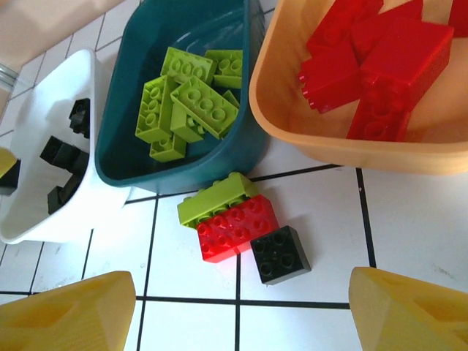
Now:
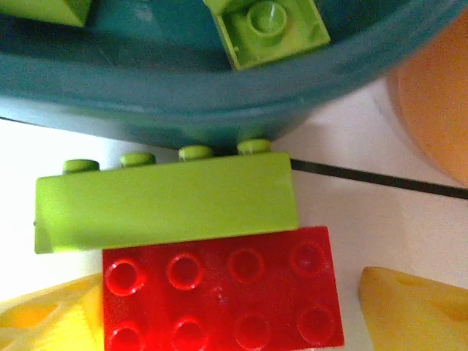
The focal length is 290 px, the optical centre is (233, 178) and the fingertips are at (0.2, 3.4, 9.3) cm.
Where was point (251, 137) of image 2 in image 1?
[231, 171]
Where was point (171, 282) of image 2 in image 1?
[215, 226]
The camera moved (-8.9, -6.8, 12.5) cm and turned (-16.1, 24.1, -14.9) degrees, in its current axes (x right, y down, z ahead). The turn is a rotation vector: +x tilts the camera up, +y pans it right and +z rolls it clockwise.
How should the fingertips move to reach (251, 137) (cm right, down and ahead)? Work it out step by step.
In image 1: (231, 171)
Lens distortion: small
Without the rotation = (231, 171) rotated by (16.1, -24.1, 14.9) degrees = (112, 63)
Disparity in x = 112 - 251 = -139 px
Pixels from centre = 112 - 233 = -121 px
Depth = (focal length × move right - pixels from centre × move ahead) / disparity = (290 × (-8.9) - (-121) × 12.5) / (-139) = (-2581 - (-1512.5)) / (-139) = -1068.5 / (-139) = 7.7 cm
Right of the camera = (x - centre x) × depth / focal length = (251 - 233) × 7.7 / 290 = 0.5 cm
Down from the camera = (y - centre y) × depth / focal length = (137 - 178) × 7.7 / 290 = -1.1 cm
From the fingertips = (right, down, depth) - fingertips = (0.5, -1.1, 7.7) - (0.2, 3.4, 9.3) = (0.3, -4.5, -1.6) cm
Would closing now pinch that exact spot? no
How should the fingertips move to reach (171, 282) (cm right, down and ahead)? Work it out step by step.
In image 1: (215, 226)
Lens distortion: small
Without the rotation = (215, 226) rotated by (16.1, -24.1, 14.9) degrees = (80, 120)
Disparity in y = 120 - 282 = -162 px
Pixels from centre = 120 - 178 = -58 px
Depth = (focal length × move down - pixels from centre × move ahead) / disparity = (290 × (-6.8) - (-58) × 12.5) / (-162) = (-1972 - (-725)) / (-162) = -1247 / (-162) = 7.7 cm
Right of the camera = (x - centre x) × depth / focal length = (171 - 233) × 7.7 / 290 = -1.6 cm
Down from the camera = (y - centre y) × depth / focal length = (282 - 178) × 7.7 / 290 = 2.8 cm
From the fingertips = (right, down, depth) - fingertips = (-1.6, 2.8, 7.7) - (0.2, 3.4, 9.3) = (-1.8, -0.6, -1.6) cm
Would closing now pinch that exact spot? maybe
